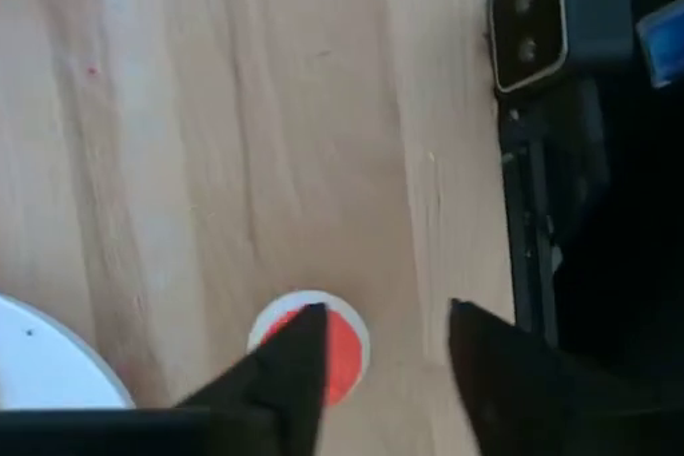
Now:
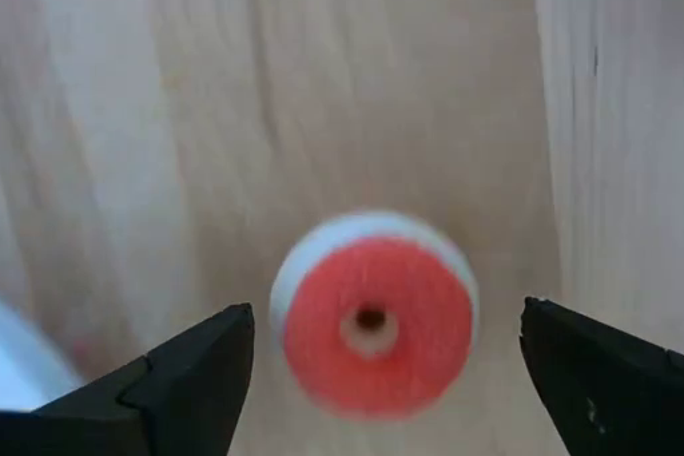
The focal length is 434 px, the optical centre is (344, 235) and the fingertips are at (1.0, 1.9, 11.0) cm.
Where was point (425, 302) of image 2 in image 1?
[335, 343]
